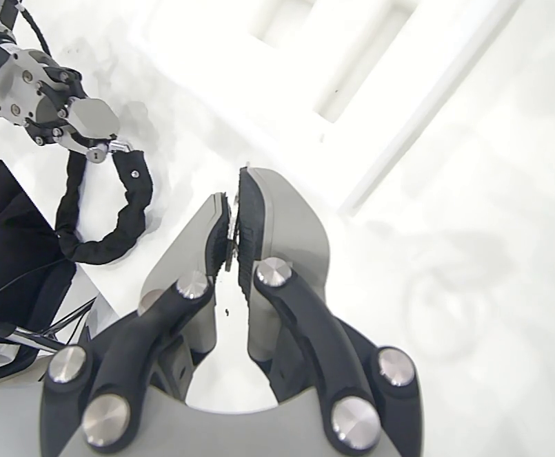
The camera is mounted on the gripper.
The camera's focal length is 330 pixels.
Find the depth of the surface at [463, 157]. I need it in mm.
~250 mm
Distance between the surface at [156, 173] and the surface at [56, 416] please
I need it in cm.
~34.9 cm
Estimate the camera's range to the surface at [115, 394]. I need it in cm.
~6.3 cm
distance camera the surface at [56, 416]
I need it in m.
~0.064 m
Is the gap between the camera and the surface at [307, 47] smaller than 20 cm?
No
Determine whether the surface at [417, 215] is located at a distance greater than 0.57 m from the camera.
No
